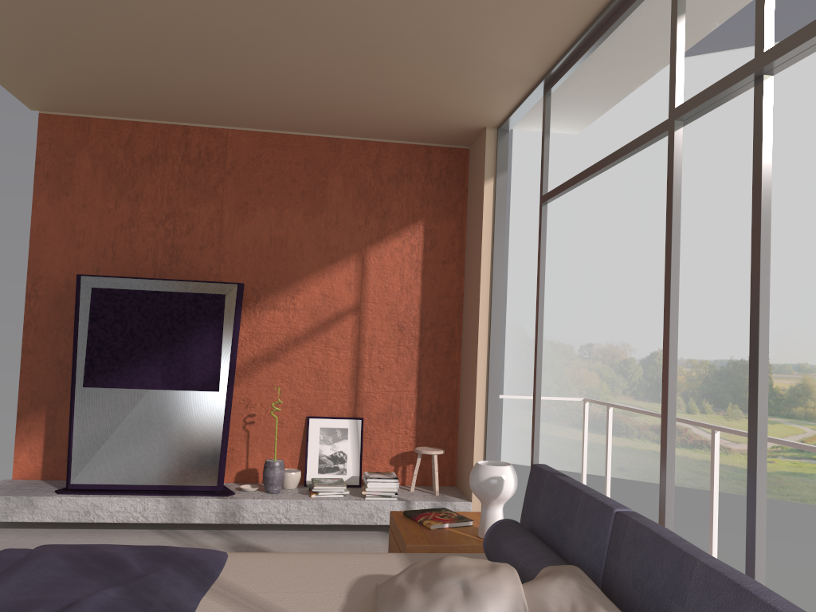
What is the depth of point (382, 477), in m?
5.457
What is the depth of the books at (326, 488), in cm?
542.6
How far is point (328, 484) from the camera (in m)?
5.422
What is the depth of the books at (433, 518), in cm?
355.6
